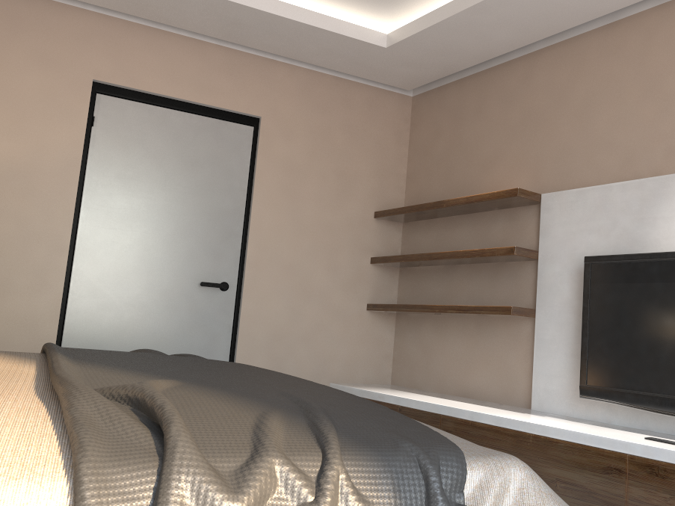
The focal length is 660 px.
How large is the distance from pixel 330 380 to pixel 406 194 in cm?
142

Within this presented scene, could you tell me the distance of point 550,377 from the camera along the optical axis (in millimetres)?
3395

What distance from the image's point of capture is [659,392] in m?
2.71

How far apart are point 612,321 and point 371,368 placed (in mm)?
1987

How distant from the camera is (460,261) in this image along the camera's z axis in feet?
13.1

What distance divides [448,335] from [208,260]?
160 centimetres

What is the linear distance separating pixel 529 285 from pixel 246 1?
2253 millimetres

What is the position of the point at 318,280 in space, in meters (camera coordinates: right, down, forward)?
(-0.12, 0.19, 4.48)

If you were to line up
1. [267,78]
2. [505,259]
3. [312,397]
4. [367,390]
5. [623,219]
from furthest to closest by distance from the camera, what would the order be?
[267,78] > [367,390] > [505,259] > [623,219] > [312,397]

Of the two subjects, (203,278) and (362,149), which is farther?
(362,149)

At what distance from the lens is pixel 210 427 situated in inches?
38.3

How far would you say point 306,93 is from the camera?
4.54m

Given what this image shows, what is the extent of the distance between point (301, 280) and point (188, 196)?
2.91 ft

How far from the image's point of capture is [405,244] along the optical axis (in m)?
4.69

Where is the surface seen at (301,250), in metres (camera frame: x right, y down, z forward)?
(-0.23, -0.02, 4.45)

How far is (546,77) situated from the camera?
3744 millimetres

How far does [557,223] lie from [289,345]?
1.91 meters

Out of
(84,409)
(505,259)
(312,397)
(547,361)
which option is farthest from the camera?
(505,259)

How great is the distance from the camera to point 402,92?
483 cm

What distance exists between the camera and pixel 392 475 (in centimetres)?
94

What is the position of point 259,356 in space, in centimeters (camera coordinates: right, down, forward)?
(-49, 66, 429)

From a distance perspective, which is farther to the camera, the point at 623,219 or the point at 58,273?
the point at 58,273

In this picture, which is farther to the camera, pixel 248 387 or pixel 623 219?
pixel 623 219
